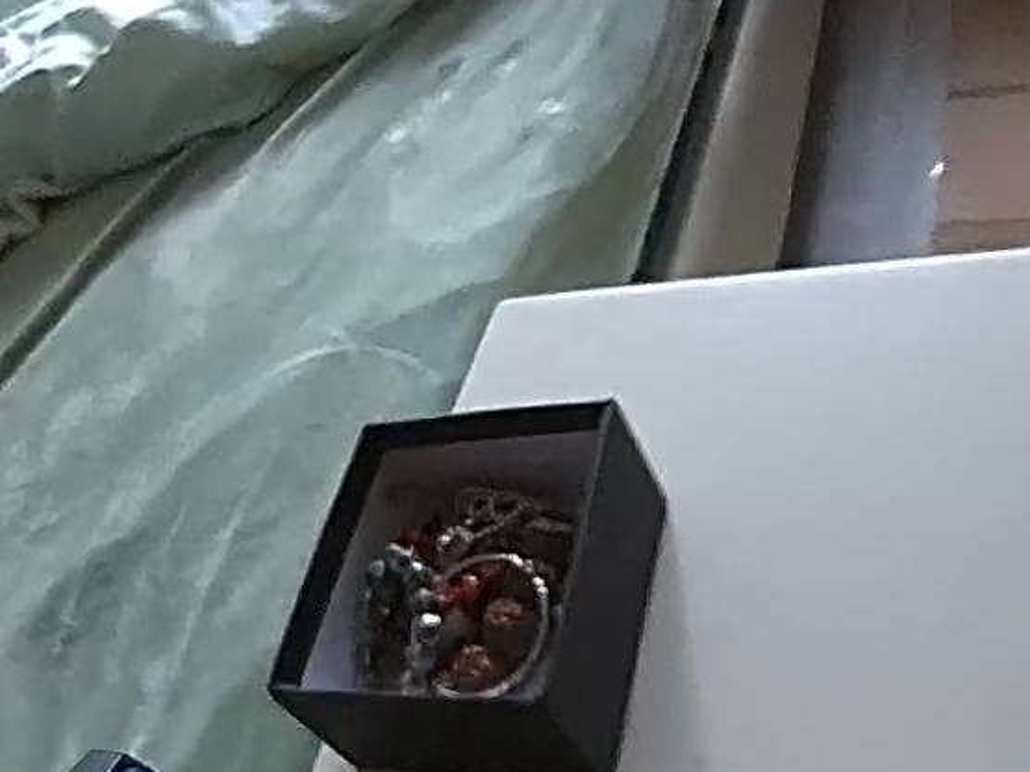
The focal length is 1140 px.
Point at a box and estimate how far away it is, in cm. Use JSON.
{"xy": [401, 478], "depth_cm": 42.8}
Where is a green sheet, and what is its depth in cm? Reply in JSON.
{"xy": [50, 547], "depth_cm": 54.1}
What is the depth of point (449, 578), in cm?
38.0
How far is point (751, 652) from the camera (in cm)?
36.8
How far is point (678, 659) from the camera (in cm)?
37.5
